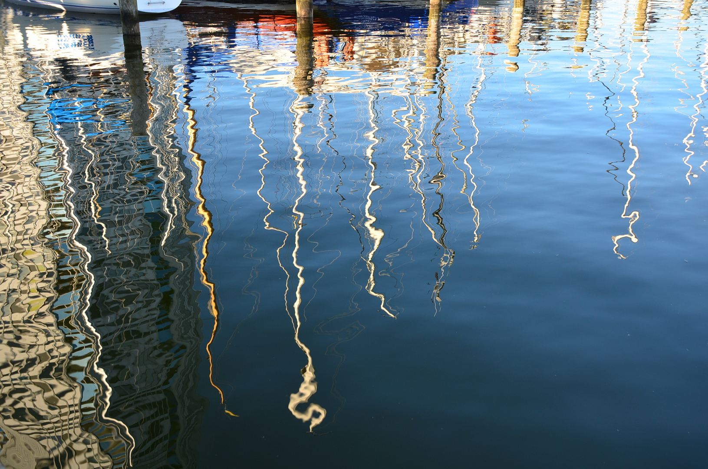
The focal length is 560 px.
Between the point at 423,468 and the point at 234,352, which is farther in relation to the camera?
the point at 234,352

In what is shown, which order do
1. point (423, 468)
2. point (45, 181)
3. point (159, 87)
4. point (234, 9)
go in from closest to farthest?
point (423, 468) < point (45, 181) < point (159, 87) < point (234, 9)

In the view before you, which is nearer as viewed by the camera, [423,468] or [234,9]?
[423,468]

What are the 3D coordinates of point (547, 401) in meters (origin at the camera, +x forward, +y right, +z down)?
(3.02, 1.05, 0.91)

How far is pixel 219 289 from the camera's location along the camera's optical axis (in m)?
4.15

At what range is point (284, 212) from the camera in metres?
5.49

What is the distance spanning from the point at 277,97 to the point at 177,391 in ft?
26.0

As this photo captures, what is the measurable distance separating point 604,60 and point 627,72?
194 centimetres

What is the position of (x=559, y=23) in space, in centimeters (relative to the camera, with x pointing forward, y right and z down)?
(2317, 854, -877)

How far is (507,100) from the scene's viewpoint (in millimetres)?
9695

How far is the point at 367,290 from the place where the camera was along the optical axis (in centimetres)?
410

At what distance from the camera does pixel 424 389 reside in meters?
3.11

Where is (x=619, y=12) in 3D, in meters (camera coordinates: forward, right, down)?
(27.25, 12.95, -10.82)

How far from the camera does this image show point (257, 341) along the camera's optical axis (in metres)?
3.54

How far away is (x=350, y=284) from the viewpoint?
13.7ft

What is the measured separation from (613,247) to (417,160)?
2.79m

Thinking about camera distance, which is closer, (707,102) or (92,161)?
(92,161)

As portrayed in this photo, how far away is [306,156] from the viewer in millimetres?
7012

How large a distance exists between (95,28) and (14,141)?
1553 centimetres

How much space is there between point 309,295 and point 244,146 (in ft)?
13.2

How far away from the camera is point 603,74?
12078 millimetres

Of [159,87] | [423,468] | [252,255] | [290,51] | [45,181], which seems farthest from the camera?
[290,51]

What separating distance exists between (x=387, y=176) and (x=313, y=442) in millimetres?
3971
